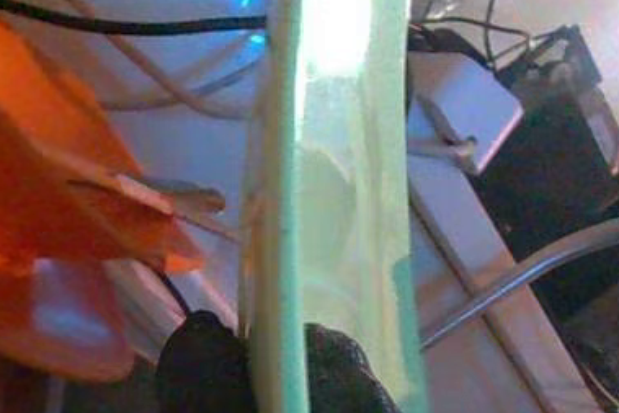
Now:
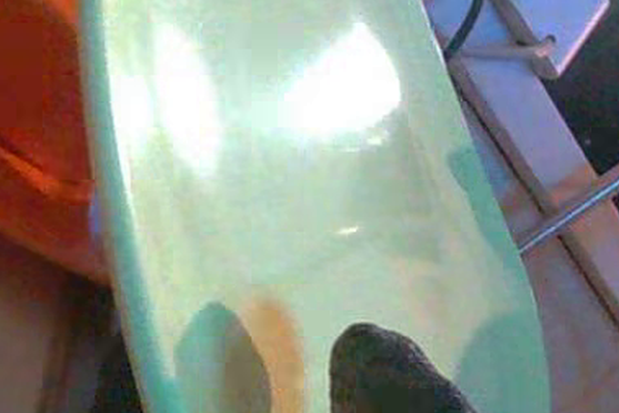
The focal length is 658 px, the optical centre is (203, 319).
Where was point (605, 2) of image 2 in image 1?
[518, 112]
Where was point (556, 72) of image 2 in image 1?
[477, 169]
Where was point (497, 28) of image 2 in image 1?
[425, 126]
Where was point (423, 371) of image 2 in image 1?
on the gripper
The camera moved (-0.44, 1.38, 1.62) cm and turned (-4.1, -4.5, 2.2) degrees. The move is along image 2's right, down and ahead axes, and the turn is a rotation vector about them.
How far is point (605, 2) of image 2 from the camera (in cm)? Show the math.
In image 1: (518, 112)
Lens distortion: too large to triangulate
Estimated depth: about 39.4 cm
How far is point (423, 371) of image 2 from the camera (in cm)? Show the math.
In image 1: it moves with the camera, so can't triangulate
Estimated depth: about 8.2 cm
